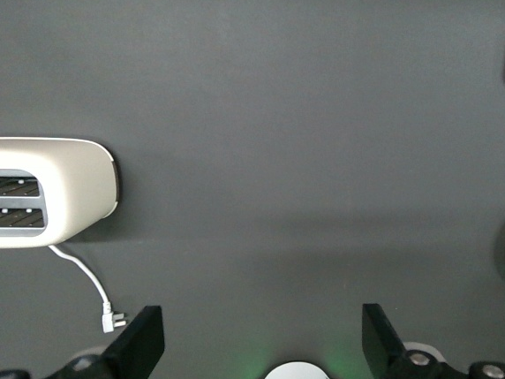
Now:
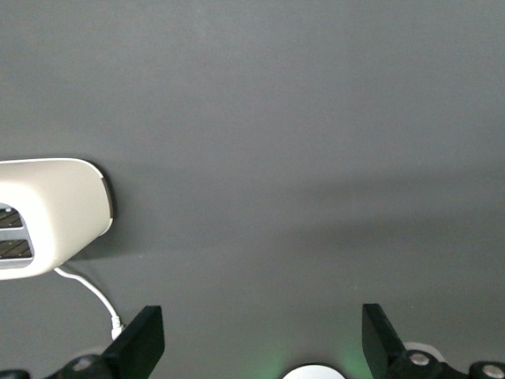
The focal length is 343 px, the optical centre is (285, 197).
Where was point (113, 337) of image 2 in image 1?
[104, 326]
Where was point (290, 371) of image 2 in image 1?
[276, 367]
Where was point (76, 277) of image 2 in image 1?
[72, 259]
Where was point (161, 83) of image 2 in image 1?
[179, 77]
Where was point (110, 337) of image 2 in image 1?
[101, 323]
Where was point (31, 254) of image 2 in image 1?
[43, 224]
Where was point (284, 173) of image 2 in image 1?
[287, 171]
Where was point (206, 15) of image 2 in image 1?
[228, 19]
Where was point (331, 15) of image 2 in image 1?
[342, 31]
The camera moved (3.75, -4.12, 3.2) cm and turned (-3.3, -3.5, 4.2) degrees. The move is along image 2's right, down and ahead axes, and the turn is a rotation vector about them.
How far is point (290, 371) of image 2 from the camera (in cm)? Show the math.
Match in image 1: (276, 367)
Lens distortion: small
With the camera's turn undone = (276, 367) rotated by (3.3, 3.5, -4.2) degrees = (308, 343)
Shift in y = 343 - 371 = -28 px
Pixels from centre = 343 - 197 = 146 px
Depth = (focal length * move down - pixels from centre * move ahead) / shift = (343 * (-4.12) - 146 * 3.2) / (-28) = (-1413.16 - 467.2) / (-28) = -1880.36 / (-28) = 67.2 cm
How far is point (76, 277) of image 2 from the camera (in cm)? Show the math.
Match in image 1: (72, 259)
Lens distortion: small
With the camera's turn undone = (72, 259) rotated by (3.3, 3.5, -4.2) degrees = (106, 251)
Shift in x = 106 - 76 = 30 px
Pixels from centre = 106 - 285 = -179 px
Depth = (focal length * move right - pixels from centre * move ahead) / shift = (343 * 3.75 - (-179) * 3.2) / 30 = (1286.25 - (-572.8)) / 30 = 1859.05 / 30 = 62.0 cm
